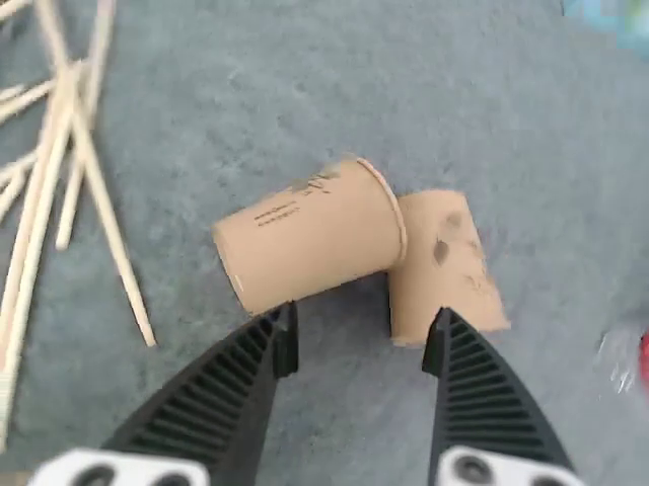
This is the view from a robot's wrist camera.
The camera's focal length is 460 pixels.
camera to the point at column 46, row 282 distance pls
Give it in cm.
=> approximately 23.1 cm
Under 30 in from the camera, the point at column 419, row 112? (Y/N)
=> Y
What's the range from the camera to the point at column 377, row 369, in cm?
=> approximately 28.2 cm
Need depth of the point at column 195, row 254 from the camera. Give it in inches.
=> approximately 10.3 in
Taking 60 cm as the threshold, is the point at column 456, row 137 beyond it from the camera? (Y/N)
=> N
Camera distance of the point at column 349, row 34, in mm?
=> approximately 332 mm
